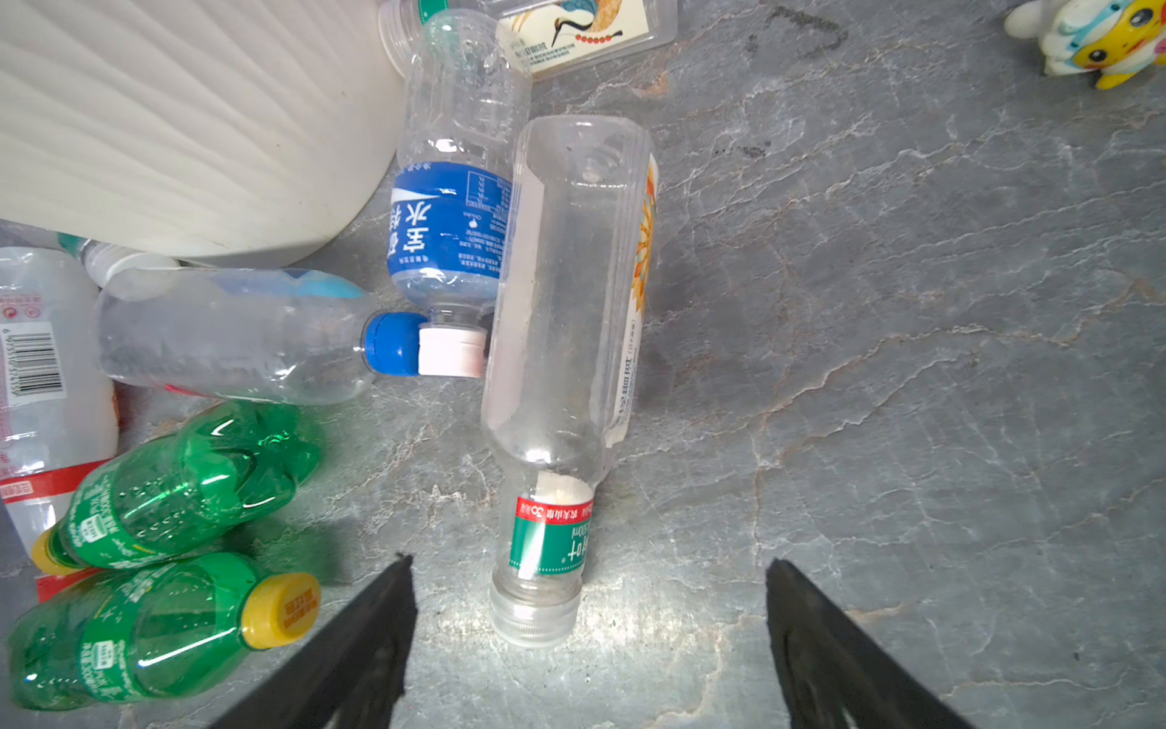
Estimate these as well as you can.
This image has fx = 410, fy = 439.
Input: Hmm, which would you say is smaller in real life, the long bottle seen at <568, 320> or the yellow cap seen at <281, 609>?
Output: The yellow cap
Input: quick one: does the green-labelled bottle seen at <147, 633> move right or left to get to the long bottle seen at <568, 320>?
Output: Right
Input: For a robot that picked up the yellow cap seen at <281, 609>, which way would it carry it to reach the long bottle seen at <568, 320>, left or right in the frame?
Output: Right
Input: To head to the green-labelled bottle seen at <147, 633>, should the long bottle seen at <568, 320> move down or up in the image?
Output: Down
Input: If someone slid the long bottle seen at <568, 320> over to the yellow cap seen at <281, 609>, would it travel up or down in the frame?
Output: Down
